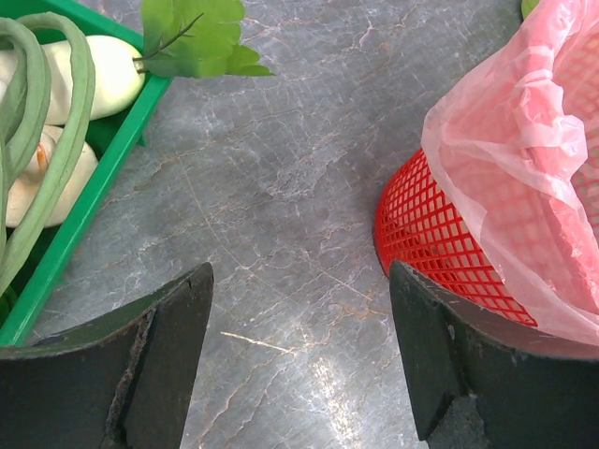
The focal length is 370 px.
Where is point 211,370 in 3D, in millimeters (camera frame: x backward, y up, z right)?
(-297, -118, -76)

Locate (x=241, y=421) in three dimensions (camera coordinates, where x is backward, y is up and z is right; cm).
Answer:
(-29.6, -15.9, -5.2)

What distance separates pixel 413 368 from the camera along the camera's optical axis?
11.8 cm

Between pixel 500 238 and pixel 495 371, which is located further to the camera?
pixel 500 238

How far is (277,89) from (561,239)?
295 millimetres

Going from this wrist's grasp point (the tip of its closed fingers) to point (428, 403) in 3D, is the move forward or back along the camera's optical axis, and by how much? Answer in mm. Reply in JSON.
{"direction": "back", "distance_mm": 45}

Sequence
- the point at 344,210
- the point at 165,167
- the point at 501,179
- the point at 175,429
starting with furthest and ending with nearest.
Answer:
1. the point at 344,210
2. the point at 165,167
3. the point at 501,179
4. the point at 175,429

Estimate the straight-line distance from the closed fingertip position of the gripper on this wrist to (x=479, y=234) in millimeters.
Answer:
87

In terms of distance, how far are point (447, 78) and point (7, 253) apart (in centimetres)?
46.4

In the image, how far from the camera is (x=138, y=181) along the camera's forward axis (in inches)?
12.19

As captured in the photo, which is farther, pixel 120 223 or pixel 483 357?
pixel 120 223

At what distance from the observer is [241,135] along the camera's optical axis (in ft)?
1.141

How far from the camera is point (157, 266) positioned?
0.987 feet

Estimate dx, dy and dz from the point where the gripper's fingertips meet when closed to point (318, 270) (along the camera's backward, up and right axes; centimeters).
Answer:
(-19.5, -2.3, 1.5)

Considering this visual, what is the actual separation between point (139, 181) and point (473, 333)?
298 millimetres

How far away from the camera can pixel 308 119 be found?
37.4cm

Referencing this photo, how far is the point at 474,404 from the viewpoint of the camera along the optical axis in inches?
3.00

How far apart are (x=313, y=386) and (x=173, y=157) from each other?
236mm

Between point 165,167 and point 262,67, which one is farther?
point 165,167

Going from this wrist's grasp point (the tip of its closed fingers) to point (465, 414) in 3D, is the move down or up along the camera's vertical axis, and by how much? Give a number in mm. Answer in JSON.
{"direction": "down", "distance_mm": 22}

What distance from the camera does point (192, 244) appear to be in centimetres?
31.3

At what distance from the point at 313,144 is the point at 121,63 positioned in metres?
0.182

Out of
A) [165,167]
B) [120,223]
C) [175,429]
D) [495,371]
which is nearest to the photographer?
[495,371]

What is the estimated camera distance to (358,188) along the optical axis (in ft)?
1.233

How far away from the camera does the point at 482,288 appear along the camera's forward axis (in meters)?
0.235

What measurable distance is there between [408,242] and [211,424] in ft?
0.702

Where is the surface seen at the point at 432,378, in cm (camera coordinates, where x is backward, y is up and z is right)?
(-10.0, -4.2, 3.5)
